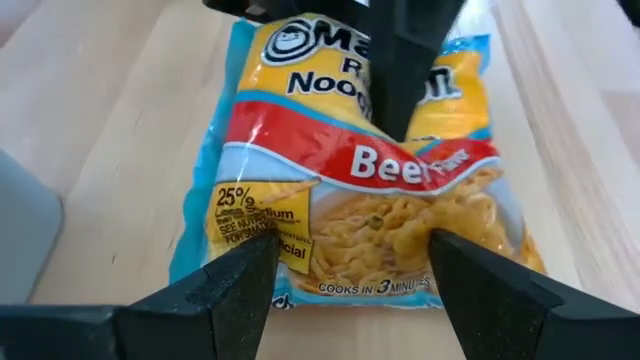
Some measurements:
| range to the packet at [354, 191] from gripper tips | 20 mm |
